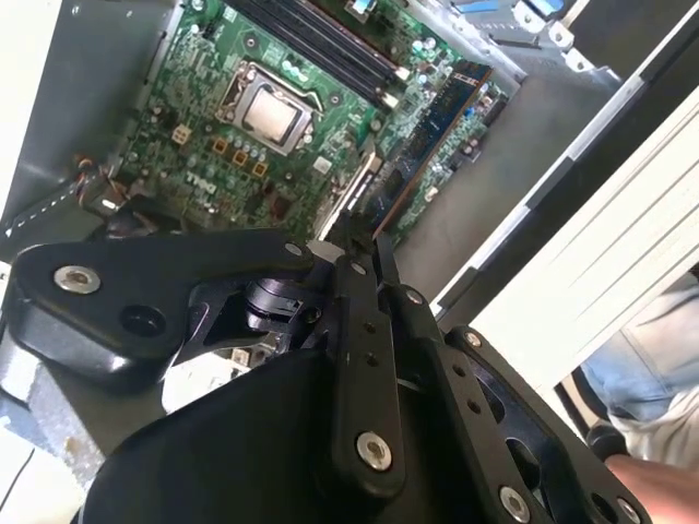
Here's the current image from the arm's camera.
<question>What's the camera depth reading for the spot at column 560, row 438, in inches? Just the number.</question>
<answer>3.5</answer>
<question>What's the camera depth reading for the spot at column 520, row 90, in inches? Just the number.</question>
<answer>13.6</answer>
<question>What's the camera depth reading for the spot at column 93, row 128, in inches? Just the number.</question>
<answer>11.4</answer>
